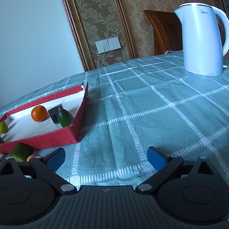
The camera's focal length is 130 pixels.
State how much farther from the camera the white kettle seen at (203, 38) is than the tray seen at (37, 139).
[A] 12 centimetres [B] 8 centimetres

[B] 8 centimetres

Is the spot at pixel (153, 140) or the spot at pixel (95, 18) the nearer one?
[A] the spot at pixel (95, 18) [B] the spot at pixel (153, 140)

[B] the spot at pixel (153, 140)

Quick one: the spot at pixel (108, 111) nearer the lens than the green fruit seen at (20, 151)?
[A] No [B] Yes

[A] No

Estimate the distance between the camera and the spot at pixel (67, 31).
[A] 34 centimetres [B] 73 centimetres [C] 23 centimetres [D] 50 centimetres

[B] 73 centimetres

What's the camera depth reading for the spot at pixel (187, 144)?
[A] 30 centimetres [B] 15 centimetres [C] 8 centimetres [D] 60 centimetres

[B] 15 centimetres

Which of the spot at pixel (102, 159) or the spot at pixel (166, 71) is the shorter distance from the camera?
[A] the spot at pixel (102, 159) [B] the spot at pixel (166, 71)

[A] the spot at pixel (102, 159)

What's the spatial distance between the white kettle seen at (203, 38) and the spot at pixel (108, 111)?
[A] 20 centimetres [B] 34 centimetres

[B] 34 centimetres

